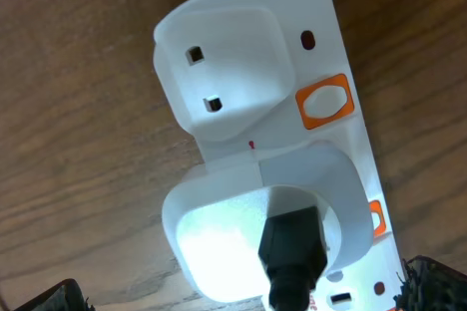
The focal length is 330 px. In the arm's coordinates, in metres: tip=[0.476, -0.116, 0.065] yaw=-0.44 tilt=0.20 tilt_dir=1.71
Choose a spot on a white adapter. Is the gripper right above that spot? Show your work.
White adapter: pixel (251, 60)
Where the gripper would land: (240, 258)
Offset right in the image: about 0.002 m
Offset up in the image: about 0.068 m
Image right, in the arm's axes = (cos(yaw), sin(yaw)) = (cos(-0.44), sin(-0.44)) = (0.905, -0.426)
Image up, in the arm's axes = (-sin(yaw), cos(yaw)) = (0.426, 0.905)
Move = offset right * image right + offset up * image up = 0.002 * (0.905, -0.426) + 0.068 * (0.426, 0.905) = (0.031, 0.061) m
Target = tip + move = (0.476, -0.116) + (0.031, 0.061) = (0.507, -0.055) m
Length of the move = sqrt(0.031^2 + 0.061^2) = 0.068 m
Lined up (within 0.02 m)? 0.068 >= 0.02, so no
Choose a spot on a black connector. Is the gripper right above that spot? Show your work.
Black connector: pixel (291, 252)
Where the gripper would land: (240, 258)
Offset right in the image: about 0.016 m
Offset up in the image: about 0.021 m
Image right, in the arm's axes = (cos(yaw), sin(yaw)) = (cos(-0.44), sin(-0.44)) = (0.905, -0.426)
Image up, in the arm's axes = (-sin(yaw), cos(yaw)) = (0.426, 0.905)
Move = offset right * image right + offset up * image up = 0.016 * (0.905, -0.426) + 0.021 * (0.426, 0.905) = (0.023, 0.012) m
Target = tip + move = (0.476, -0.116) + (0.023, 0.012) = (0.499, -0.104) m
Length of the move = sqrt(0.023^2 + 0.012^2) = 0.026 m
Lined up (within 0.02 m)? 0.026 >= 0.02, so no
